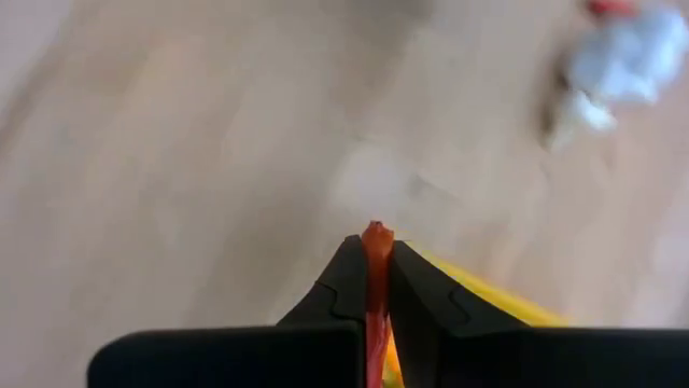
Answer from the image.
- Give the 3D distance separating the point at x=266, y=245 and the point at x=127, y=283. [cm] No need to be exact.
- 9 cm
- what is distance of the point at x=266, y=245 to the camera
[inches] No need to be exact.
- 9 in
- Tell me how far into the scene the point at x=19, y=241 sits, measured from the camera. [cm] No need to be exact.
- 20 cm
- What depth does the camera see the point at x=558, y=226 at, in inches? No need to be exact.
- 10 in
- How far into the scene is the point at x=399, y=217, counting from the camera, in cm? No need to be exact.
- 23 cm
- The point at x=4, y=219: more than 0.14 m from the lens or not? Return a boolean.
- true
